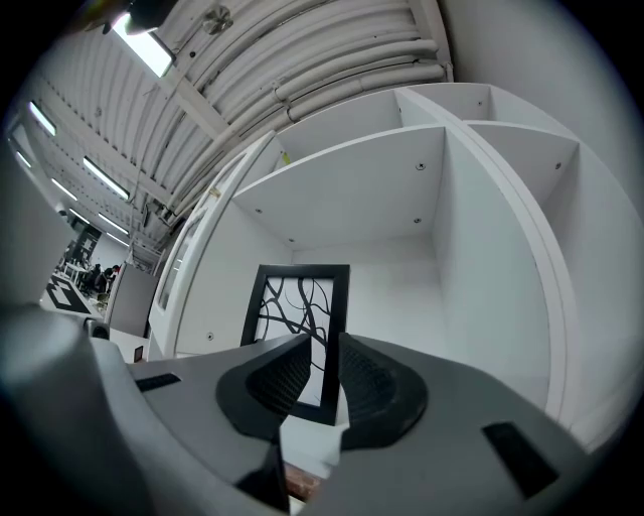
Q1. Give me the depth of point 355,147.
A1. approximately 6.6 in

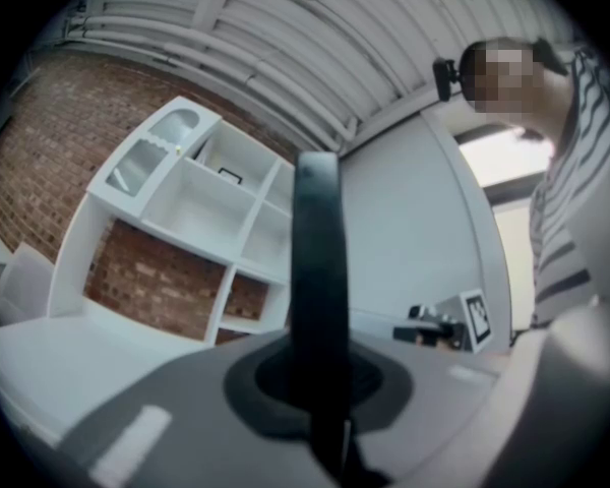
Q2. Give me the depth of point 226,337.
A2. approximately 25.5 in

